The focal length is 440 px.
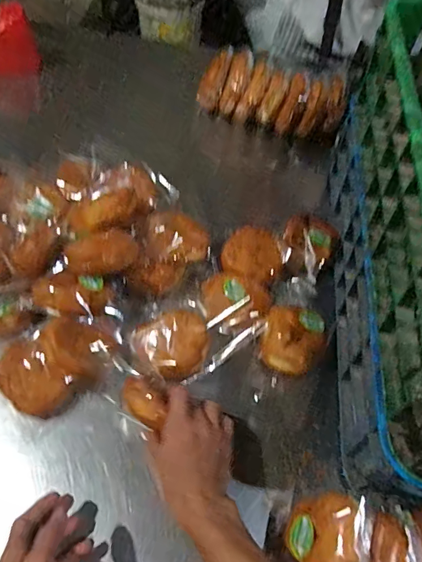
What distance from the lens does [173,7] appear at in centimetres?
253.8

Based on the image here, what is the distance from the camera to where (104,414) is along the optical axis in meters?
0.53

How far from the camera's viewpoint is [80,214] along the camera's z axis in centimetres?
60.3

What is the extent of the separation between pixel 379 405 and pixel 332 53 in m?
0.95

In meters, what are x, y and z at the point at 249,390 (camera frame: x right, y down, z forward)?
(0.051, 0.148, 0.569)

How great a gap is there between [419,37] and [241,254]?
414 mm

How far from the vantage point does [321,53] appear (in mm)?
1114

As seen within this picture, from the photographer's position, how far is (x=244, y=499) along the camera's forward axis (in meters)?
0.50

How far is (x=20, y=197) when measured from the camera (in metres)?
0.72

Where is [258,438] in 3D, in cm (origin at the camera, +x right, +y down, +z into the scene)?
(6.0, 20.1, 53.5)

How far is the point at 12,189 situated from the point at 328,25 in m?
0.81

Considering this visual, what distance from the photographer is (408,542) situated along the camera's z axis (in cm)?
39.9

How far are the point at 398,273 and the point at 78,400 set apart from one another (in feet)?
1.32

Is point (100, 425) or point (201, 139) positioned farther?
point (201, 139)

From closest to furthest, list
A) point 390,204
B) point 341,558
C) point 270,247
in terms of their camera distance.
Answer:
point 341,558 < point 390,204 < point 270,247

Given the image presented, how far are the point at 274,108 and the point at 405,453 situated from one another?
680mm

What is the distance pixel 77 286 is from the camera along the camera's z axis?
57.2 centimetres

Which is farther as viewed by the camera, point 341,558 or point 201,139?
point 201,139

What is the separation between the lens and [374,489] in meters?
0.48

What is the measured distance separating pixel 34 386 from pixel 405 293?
1.455 ft

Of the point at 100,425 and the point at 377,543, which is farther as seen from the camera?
the point at 100,425

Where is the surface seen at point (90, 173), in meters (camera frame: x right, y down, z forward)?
(-0.196, -0.172, 0.728)

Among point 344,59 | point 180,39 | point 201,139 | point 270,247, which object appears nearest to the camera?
point 270,247
